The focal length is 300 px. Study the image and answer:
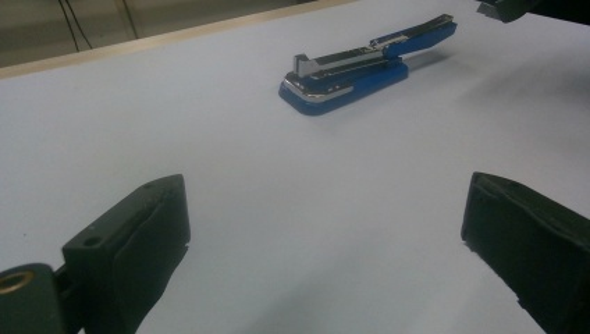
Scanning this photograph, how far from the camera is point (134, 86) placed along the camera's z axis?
0.29 m

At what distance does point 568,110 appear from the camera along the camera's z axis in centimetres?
27.2

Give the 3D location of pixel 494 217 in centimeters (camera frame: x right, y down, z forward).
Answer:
(5.2, 1.3, 7.9)

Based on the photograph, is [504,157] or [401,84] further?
[401,84]

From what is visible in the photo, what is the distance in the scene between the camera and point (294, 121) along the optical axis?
0.833 ft

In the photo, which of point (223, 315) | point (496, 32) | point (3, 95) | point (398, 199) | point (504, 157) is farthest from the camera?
point (496, 32)

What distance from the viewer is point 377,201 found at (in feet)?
0.63

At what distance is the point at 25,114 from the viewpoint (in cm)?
25.9

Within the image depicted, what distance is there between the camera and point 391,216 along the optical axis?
0.18 m

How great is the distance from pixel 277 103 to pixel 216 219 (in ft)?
0.43

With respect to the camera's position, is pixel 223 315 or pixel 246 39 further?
pixel 246 39

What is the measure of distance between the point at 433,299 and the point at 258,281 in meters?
0.09

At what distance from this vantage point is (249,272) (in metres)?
0.16

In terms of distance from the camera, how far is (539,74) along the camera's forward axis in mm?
321

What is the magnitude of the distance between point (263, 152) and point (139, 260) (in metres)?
0.16

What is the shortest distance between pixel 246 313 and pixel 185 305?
30 millimetres

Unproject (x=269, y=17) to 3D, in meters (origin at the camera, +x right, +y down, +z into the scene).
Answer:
(-0.044, -0.254, 0.510)

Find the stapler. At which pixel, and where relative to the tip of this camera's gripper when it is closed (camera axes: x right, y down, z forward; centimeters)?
(361, 66), offset (5.2, -10.2, 16.9)
